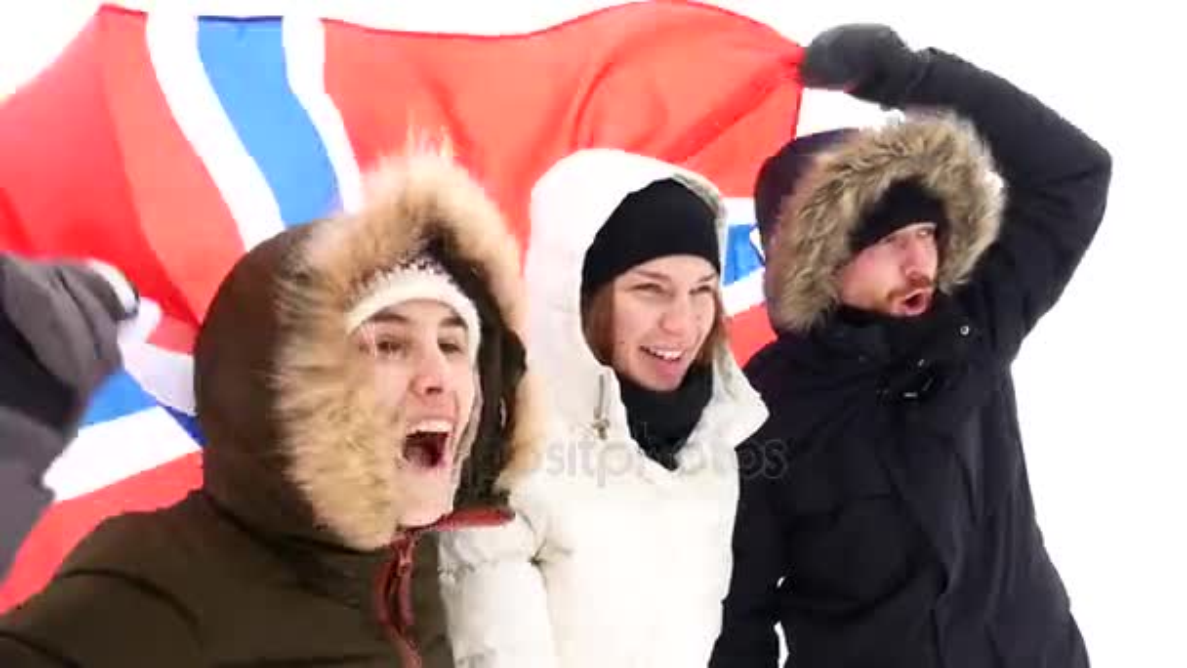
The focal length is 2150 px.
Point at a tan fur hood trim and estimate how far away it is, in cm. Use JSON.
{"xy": [338, 370], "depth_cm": 205.7}
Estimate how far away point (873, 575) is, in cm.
267.0
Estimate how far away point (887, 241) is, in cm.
267.4
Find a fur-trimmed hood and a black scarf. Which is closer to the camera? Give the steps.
Fur-trimmed hood: pixel (321, 377), depth ≈ 204.3 cm
Black scarf: pixel (666, 413), depth ≈ 247.3 cm
Comparison: 204.3 < 247.3
Closer to the camera: fur-trimmed hood
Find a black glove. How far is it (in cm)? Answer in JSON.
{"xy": [863, 63], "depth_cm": 265.6}
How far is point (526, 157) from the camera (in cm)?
272.1
